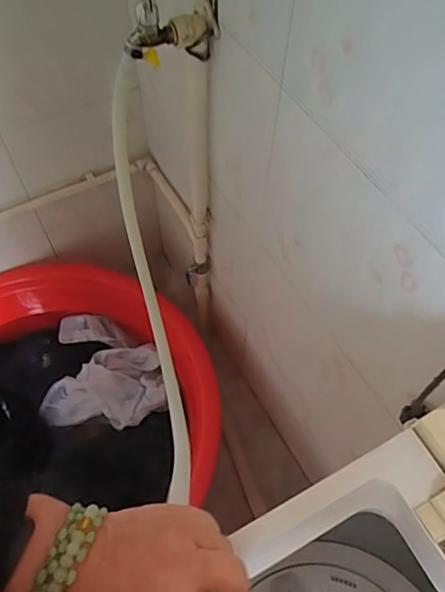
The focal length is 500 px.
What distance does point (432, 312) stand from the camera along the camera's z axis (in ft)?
1.657

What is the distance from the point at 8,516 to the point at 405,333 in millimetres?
434

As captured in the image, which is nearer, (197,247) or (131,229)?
(131,229)

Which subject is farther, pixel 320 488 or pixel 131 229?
pixel 131 229

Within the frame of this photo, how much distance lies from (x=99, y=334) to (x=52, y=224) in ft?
0.968

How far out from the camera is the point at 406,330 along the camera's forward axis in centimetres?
56.1

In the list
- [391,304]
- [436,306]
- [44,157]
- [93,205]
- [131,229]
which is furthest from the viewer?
[93,205]

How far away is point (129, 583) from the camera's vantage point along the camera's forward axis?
292 millimetres

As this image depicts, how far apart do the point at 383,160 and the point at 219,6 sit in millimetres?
298

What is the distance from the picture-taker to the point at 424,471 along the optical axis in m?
0.403

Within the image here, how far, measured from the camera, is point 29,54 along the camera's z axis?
0.953 metres

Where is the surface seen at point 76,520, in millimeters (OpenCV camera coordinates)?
(-94, 144, 321)

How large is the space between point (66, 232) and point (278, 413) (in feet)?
2.218

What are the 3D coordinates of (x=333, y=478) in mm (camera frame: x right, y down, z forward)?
(89, 147, 399)

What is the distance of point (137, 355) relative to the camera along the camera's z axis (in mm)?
1251

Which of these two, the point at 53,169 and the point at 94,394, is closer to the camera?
the point at 53,169

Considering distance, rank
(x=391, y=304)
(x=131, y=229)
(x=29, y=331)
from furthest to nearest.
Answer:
(x=29, y=331) → (x=131, y=229) → (x=391, y=304)

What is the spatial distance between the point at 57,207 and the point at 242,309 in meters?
0.479

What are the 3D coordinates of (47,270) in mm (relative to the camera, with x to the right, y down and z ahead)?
(-439, -63, 1261)

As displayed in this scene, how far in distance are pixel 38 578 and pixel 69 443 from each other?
92.7 centimetres

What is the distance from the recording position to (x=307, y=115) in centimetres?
56.6

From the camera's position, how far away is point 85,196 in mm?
1150

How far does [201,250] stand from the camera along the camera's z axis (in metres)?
1.097
